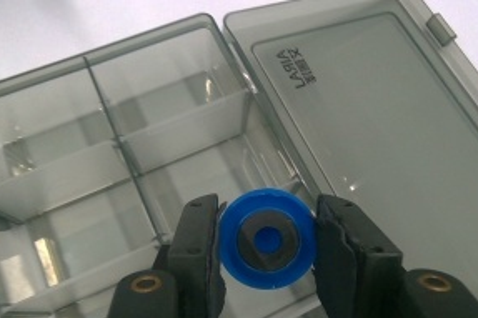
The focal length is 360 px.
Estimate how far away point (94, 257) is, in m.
0.181
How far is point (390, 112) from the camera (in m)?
0.215
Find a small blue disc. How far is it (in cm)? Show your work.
Position in the image: (265, 240)
Edge pixels: (267, 188), (267, 288)
Apparent span = 288 - 188 = 100 px
Real span ~ 2.5 cm
Depth = focal length * real span / apparent span = 360 * 2.5 / 100 = 9.0 cm
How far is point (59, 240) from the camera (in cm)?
18.2
